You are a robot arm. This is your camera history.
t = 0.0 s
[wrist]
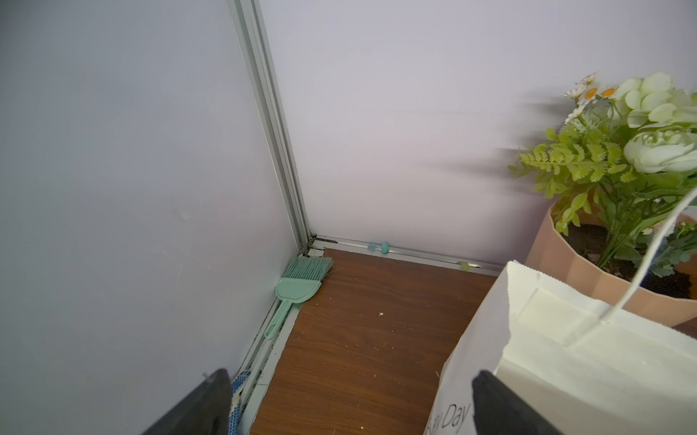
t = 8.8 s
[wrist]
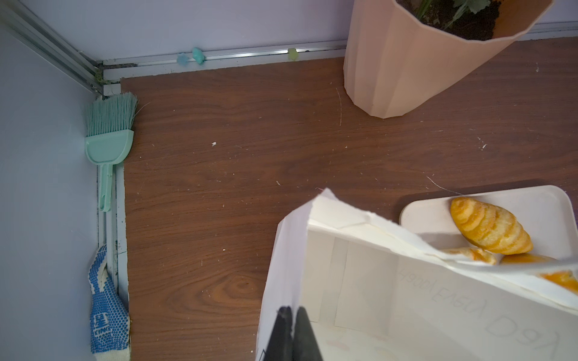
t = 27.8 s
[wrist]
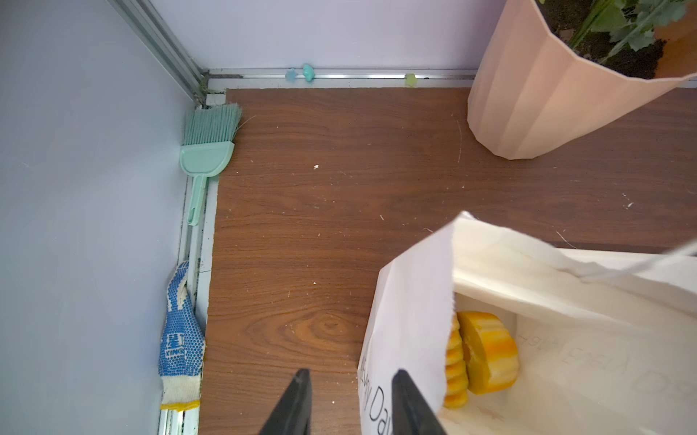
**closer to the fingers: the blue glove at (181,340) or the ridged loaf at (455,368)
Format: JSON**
{"result": "ridged loaf"}

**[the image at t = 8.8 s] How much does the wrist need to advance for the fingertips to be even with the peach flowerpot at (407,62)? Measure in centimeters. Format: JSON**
{"result_cm": 20.8}

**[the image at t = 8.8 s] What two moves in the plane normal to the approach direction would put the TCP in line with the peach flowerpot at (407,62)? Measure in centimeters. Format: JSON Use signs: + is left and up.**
{"left_cm": -13.6, "up_cm": 10.7}

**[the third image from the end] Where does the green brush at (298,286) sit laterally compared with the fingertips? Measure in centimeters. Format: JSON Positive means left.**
{"left_cm": 10.8}

